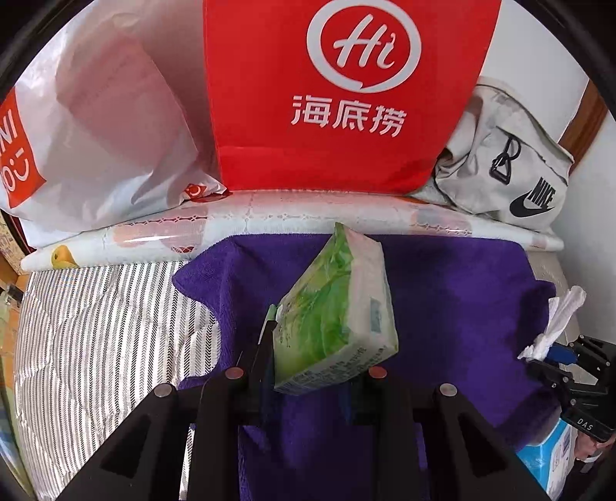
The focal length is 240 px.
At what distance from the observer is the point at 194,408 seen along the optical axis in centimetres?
6.4

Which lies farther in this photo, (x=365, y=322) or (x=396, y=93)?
(x=396, y=93)

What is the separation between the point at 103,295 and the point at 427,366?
0.278 m

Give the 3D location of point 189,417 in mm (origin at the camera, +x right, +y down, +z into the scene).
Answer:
(-40, 52, 63)

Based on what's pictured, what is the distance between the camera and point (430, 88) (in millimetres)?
131

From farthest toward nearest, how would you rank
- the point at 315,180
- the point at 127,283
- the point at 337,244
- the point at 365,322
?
the point at 315,180 → the point at 127,283 → the point at 337,244 → the point at 365,322

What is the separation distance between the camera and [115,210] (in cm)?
13.9

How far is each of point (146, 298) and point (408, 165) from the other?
0.882ft

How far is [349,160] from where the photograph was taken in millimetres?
199

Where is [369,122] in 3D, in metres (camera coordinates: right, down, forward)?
(0.054, -0.120, 0.164)

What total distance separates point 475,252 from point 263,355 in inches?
8.60

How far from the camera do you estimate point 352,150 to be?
189 millimetres

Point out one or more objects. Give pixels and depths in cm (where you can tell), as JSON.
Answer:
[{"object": "purple towel", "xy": [454, 301], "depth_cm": 18.7}, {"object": "green tissue pack", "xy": [335, 312], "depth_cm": 6.7}, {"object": "grey Nike bag", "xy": [512, 169]}, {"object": "blue pack", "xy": [550, 463]}, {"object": "white shopping bag", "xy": [96, 127]}, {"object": "rolled patterned sheet", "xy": [269, 223], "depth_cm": 16.2}]

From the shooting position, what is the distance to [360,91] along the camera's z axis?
0.139 metres

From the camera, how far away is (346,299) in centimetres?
6.5

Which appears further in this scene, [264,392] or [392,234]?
[392,234]

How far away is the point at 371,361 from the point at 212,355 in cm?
12.2

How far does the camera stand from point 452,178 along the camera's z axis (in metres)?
0.238
